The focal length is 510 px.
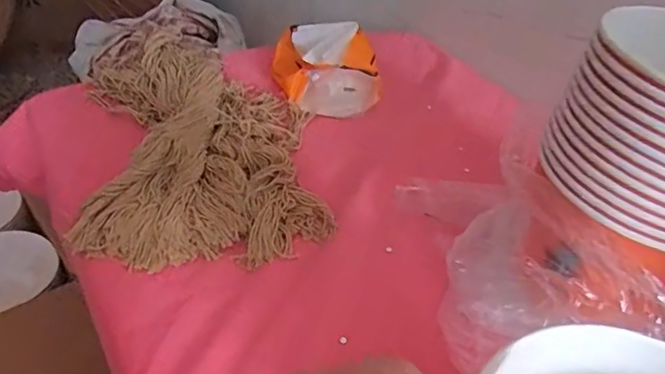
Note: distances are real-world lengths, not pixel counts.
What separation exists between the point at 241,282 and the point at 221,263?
1.02 inches

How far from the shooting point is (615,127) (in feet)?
1.070

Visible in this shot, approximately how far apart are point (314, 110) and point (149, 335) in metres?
0.341

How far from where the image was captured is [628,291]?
33.4 centimetres

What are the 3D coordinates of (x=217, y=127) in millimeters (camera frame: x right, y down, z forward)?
(-119, -61, 528)

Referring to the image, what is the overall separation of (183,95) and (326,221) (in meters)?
0.214

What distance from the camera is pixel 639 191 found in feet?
1.068

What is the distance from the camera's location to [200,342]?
37.7cm

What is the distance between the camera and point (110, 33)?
122.4cm

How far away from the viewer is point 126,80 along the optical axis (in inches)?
23.40

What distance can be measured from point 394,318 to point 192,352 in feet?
0.522

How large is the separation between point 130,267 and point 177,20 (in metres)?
0.862

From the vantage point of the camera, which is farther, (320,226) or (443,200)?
(443,200)

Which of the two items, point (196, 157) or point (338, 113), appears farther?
point (338, 113)

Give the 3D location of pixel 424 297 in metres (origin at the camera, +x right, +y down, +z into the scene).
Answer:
(0.078, 0.093, 0.430)

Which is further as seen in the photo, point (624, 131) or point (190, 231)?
point (190, 231)

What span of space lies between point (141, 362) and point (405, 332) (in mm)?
199

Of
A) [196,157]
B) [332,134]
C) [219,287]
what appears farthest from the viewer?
[332,134]

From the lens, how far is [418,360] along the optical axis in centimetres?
38.6

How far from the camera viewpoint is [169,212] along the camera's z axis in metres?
0.447

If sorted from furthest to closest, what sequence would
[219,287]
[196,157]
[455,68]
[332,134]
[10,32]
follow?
[10,32] > [455,68] > [332,134] > [196,157] > [219,287]

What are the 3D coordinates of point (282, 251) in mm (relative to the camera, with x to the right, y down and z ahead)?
(-44, 56, 449)

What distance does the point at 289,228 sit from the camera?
464mm
